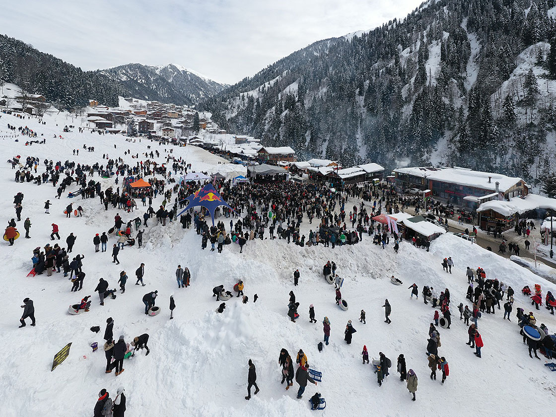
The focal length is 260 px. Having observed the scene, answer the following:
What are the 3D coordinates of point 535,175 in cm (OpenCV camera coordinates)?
(5188, -654, 5309)

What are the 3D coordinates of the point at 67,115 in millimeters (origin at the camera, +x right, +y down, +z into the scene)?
(-61879, -27250, 77688)

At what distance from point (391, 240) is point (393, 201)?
14.8 metres

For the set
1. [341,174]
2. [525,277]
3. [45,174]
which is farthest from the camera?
[341,174]

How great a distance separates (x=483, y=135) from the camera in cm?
6216

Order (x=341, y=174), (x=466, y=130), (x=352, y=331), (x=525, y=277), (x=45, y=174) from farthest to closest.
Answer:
1. (x=466, y=130)
2. (x=341, y=174)
3. (x=45, y=174)
4. (x=525, y=277)
5. (x=352, y=331)

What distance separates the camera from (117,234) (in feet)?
59.0

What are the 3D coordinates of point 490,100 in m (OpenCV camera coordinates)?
(57.72, -29.43, 71.62)

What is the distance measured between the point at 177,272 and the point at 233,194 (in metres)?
13.8

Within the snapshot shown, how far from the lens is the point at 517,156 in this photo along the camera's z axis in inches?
2308

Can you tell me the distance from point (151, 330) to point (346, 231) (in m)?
14.0

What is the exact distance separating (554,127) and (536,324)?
6686cm

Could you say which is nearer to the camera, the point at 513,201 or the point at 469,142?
the point at 513,201

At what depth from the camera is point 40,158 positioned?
33.1 metres

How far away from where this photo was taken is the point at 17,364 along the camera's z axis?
25.4 ft

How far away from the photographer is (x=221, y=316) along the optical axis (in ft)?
34.9

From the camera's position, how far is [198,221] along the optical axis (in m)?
17.6

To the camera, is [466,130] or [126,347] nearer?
[126,347]

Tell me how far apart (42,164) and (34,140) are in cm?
1335

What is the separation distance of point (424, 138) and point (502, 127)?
1757 cm

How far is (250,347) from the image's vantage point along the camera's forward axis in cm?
948

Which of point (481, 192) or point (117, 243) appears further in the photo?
point (481, 192)

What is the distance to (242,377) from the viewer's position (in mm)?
8812
